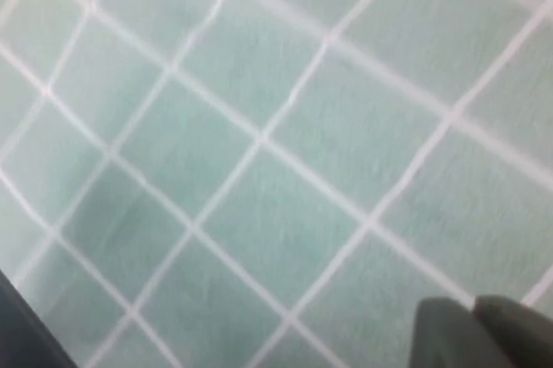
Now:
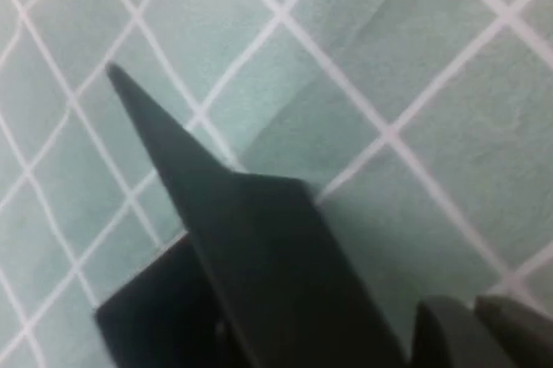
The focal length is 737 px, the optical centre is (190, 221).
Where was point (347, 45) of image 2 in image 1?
[99, 252]
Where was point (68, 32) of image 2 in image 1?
out of view
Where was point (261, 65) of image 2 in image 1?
[42, 270]
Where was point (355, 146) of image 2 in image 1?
[111, 324]
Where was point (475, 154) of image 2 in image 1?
[185, 321]
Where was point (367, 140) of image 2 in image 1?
[118, 319]
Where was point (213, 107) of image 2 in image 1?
hidden
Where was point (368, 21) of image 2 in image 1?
[111, 235]
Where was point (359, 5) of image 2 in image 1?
[104, 224]
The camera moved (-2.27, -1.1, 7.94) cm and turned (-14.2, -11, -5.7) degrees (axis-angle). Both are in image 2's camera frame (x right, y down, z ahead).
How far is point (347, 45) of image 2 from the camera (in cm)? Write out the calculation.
In image 1: (99, 252)
Lens distortion: small
Corrected for the turn = (99, 252) rotated by (14.2, 11, 5.7) degrees = (248, 65)
Disparity in x = 248 - 347 = -99 px
Pixels from centre = 248 - 190 = 58 px
Depth = (focal length * move right - pixels from centre * move ahead) / disparity = (737 * (-2.27) - 58 * 7.94) / (-99) = (-1672.99 - 460.52) / (-99) = -2133.51 / (-99) = 21.6 cm
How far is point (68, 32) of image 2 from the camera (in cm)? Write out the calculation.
In image 1: out of view, so can't triangulate
Depth by eye: about 30.8 cm
